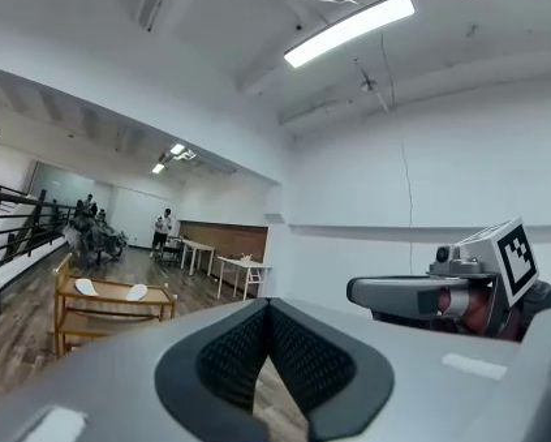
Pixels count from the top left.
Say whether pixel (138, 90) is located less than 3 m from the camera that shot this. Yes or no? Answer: Yes
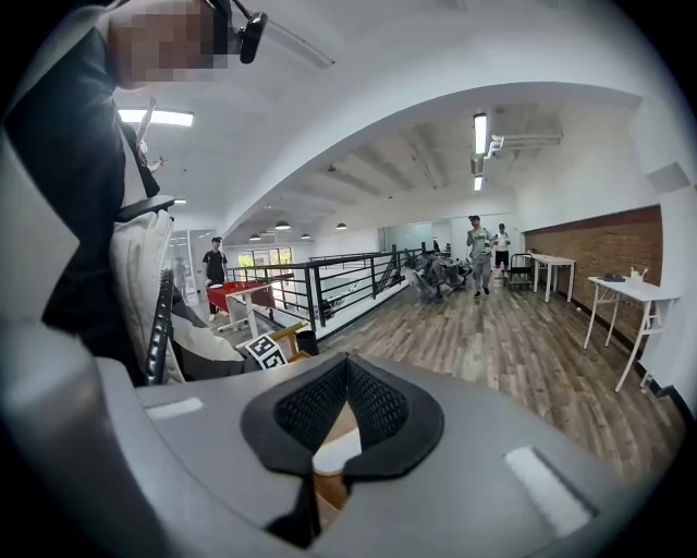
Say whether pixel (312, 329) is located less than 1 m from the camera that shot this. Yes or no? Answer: No
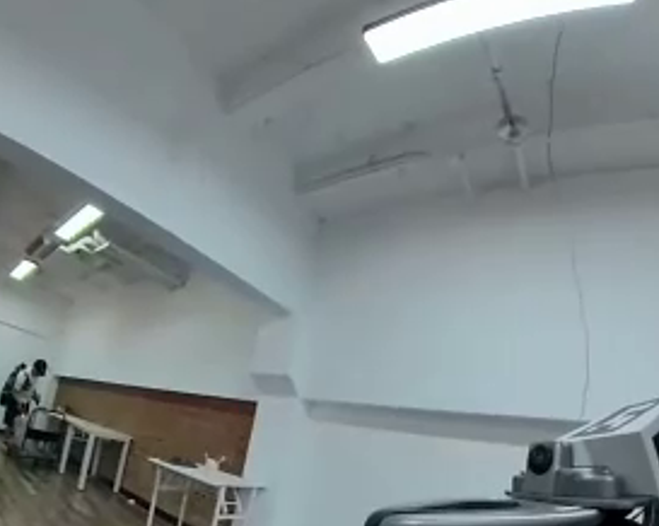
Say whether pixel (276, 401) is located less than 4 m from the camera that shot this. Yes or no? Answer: Yes
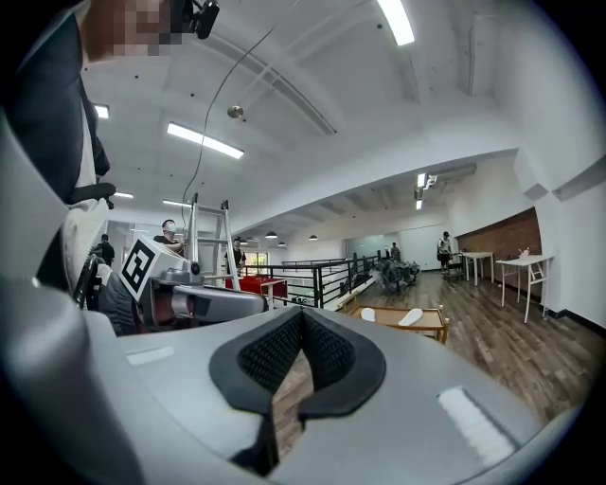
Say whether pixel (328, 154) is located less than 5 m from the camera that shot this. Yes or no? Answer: Yes
